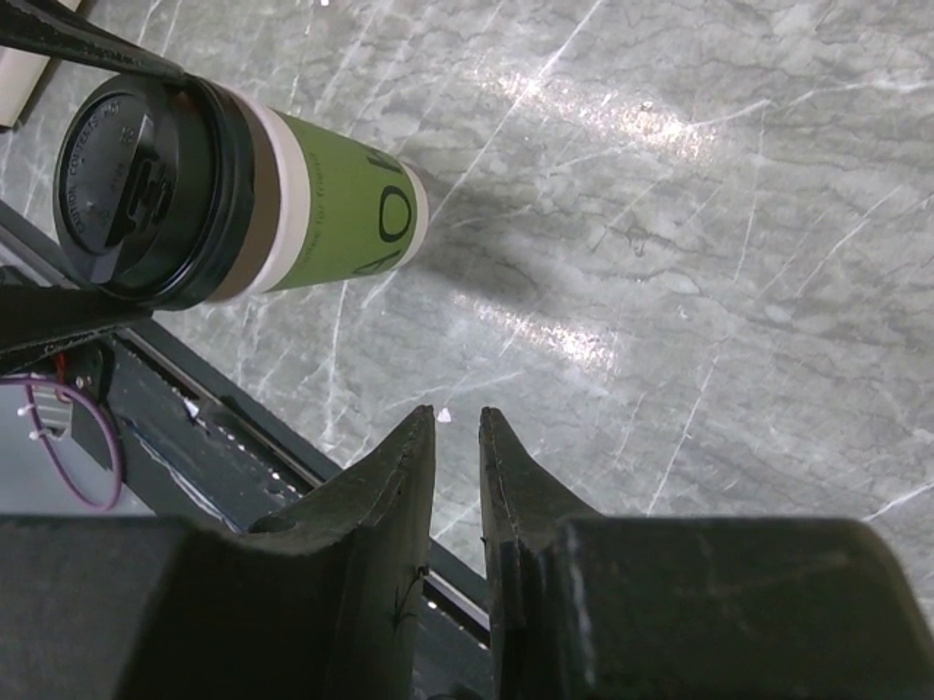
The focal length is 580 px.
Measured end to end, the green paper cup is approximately sixteen centimetres.
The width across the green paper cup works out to seven centimetres.
